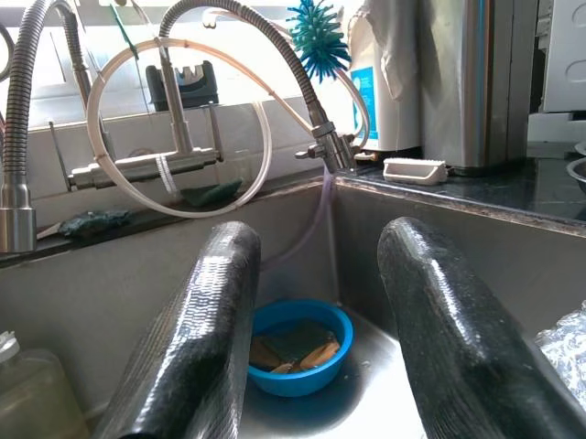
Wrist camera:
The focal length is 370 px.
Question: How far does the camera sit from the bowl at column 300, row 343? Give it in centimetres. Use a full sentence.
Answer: Relative to the camera, the bowl at column 300, row 343 sits at a depth of 50.7 centimetres.

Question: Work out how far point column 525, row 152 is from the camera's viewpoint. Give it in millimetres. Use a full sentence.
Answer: The camera sees point column 525, row 152 at a depth of 470 millimetres.

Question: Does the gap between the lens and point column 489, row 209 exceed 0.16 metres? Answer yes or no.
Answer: yes

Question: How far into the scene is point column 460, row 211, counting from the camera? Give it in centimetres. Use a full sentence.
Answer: The range from the camera to point column 460, row 211 is 37.6 centimetres.

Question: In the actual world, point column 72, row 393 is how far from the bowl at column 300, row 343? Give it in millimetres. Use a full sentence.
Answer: Taking depth into account, point column 72, row 393 and the bowl at column 300, row 343 are 276 millimetres apart.

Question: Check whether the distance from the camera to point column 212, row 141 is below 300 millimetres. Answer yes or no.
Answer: no

